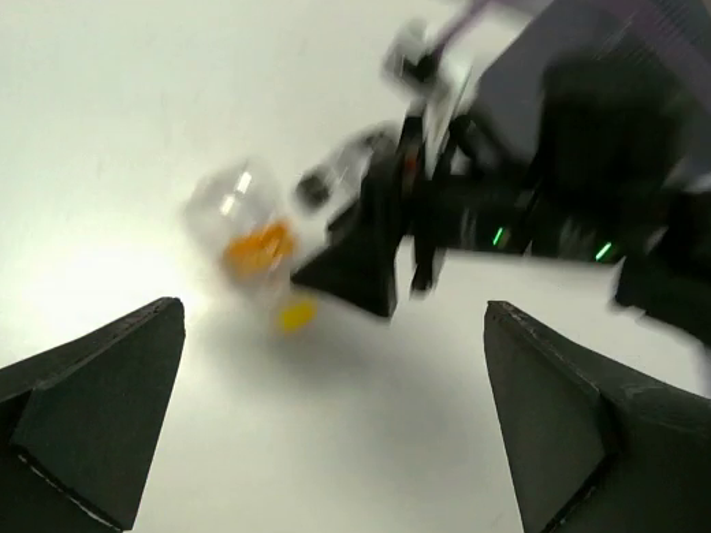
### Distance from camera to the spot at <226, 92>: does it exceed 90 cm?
no

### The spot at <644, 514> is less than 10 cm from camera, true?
yes

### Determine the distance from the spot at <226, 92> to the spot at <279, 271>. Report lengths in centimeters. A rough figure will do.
about 19 cm

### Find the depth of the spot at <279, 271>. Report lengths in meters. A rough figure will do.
about 0.44 m

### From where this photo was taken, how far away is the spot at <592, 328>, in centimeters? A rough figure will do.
about 64 cm

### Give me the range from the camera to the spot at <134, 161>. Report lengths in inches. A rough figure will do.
about 17 in

